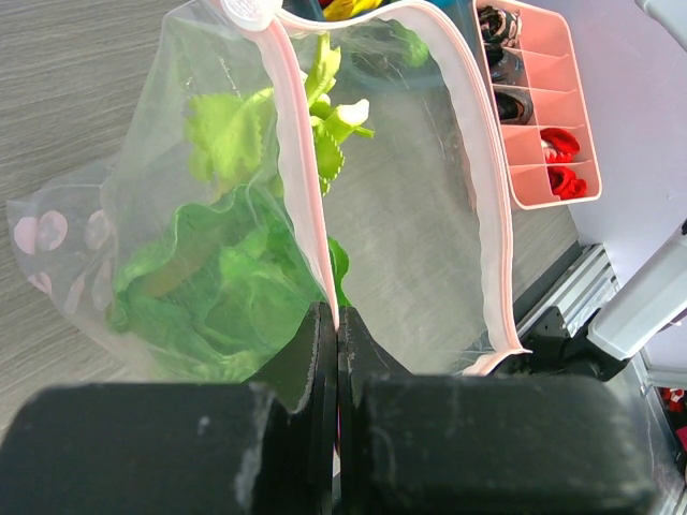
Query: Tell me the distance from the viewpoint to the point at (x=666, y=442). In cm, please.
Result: The depth is 84.3 cm.
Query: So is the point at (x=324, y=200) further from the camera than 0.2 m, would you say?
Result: yes
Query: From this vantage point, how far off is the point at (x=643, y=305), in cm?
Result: 47.5 cm.
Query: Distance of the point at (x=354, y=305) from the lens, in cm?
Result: The depth is 50.5 cm.
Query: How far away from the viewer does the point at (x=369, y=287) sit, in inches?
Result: Looks like 20.5 in.
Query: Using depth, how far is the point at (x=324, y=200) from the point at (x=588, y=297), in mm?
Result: I'd say 561 mm.
